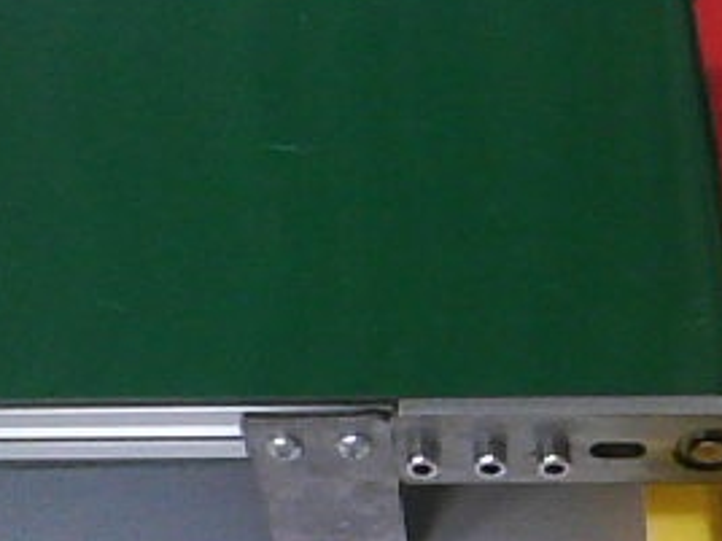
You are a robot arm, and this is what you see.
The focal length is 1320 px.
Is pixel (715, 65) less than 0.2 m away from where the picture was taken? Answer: No.
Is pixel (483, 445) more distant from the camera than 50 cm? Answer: No.
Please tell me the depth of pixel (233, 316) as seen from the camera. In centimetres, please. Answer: 30.4 cm or so.
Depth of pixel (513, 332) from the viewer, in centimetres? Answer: Somewhere near 29.5 cm.
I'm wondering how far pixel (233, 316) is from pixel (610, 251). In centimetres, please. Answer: Around 8.8 cm, point to point.
